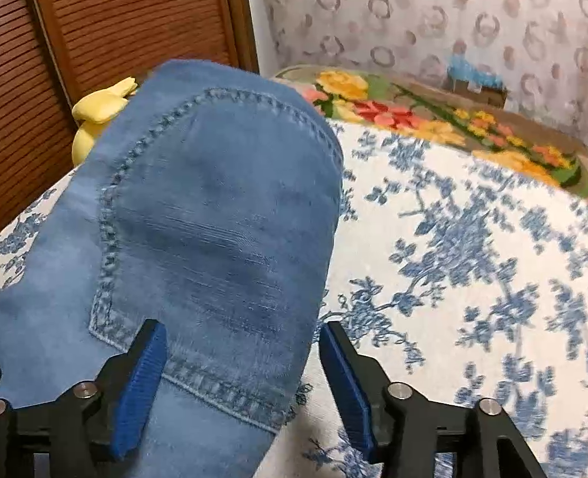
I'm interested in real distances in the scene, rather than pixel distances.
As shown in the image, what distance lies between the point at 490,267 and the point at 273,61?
221.2cm

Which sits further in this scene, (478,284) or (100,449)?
(478,284)

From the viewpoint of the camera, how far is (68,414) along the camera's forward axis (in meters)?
0.056

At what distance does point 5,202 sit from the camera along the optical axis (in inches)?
22.20

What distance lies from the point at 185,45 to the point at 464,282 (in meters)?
1.064

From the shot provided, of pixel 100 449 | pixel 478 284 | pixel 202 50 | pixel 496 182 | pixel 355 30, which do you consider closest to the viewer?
pixel 100 449

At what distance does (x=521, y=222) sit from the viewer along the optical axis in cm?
25.0

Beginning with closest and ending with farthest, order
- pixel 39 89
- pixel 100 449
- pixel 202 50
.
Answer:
pixel 100 449 → pixel 39 89 → pixel 202 50

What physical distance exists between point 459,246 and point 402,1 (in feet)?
6.022

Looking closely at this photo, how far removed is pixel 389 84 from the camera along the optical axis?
1178 millimetres

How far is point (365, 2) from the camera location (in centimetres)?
151.1

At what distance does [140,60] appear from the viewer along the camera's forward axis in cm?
77.6

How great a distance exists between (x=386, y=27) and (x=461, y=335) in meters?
1.928

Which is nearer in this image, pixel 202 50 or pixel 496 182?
pixel 496 182

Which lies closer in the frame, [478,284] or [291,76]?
[478,284]

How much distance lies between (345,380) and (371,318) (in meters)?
0.115

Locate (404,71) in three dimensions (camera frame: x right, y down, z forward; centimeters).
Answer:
(68.8, -97.2, 170.0)

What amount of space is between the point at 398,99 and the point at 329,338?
1.187 m

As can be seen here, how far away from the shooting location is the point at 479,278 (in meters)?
0.214

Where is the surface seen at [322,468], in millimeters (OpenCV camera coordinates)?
(19, 111, 134)

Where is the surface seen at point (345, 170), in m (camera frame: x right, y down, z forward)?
(0.050, -0.065, 0.310)

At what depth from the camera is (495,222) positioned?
0.252m

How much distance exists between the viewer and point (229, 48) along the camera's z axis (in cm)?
109.2
